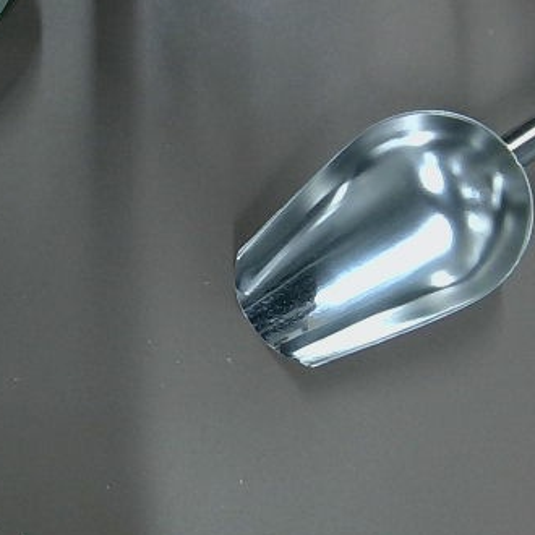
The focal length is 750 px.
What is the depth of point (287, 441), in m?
0.393
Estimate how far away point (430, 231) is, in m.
0.373
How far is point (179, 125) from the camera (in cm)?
41.2
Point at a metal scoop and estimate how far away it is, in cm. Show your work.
Position in the image: (409, 227)
Opposite edges: (433, 110), (507, 274)
Size in pixels = √((507 − 433)² + (274 − 110)²) = 180 px
Physical size ≈ 8.8 cm
Distance from the camera = focal length × physical size / size in pixels = 750 × 8.8 / 180 = 36.7 cm
